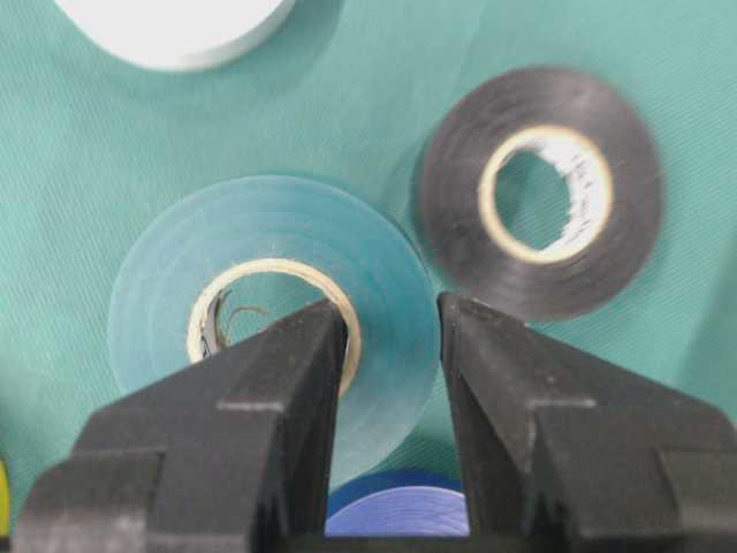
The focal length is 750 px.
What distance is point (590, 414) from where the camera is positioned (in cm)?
8.5

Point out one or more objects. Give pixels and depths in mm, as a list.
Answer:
- darker blue roll (397,507): 210 mm
- black roll (541,190): 228 mm
- translucent light-blue tape roll (271,247): 152 mm
- white roll (174,23): 197 mm

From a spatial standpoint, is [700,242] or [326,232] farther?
[700,242]

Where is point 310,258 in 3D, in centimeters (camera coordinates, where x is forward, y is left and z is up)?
(15.2, 1.1, 0.6)

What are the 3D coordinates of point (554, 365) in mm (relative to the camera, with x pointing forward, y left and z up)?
(102, -26, -11)

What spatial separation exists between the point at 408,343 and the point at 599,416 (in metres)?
0.070

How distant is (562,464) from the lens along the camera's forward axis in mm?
77

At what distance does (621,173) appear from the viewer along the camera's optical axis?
211 millimetres

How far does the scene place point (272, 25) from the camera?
0.696 feet

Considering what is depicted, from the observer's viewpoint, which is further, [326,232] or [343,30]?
[343,30]

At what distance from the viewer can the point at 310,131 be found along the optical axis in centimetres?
22.0

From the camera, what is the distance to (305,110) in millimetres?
220

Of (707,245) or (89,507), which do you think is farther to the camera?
(707,245)

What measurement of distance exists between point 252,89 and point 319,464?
0.131m

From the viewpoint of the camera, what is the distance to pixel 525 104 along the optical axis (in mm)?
207

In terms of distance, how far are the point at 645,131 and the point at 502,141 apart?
4.2 centimetres

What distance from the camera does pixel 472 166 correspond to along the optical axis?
206mm

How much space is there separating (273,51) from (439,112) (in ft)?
0.170
